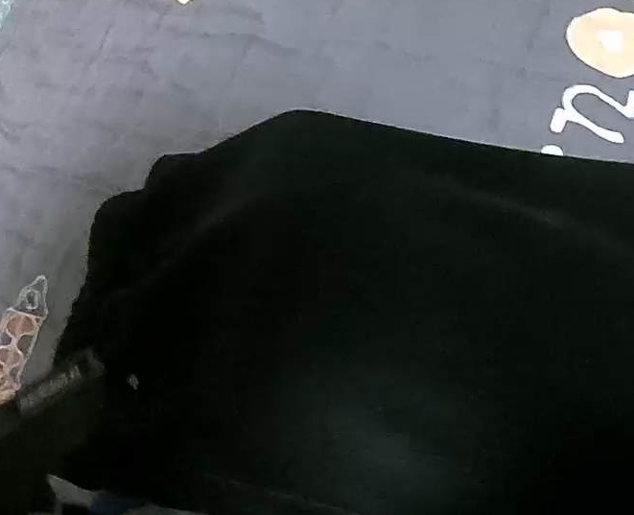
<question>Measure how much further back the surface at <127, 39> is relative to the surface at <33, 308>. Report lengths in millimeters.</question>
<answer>99 millimetres</answer>
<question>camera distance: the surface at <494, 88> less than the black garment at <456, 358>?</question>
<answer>no</answer>
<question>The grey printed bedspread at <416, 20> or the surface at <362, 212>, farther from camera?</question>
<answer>the grey printed bedspread at <416, 20></answer>
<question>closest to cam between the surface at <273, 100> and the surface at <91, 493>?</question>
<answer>the surface at <91, 493></answer>
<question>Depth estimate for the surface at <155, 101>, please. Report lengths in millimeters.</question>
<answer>569 millimetres</answer>
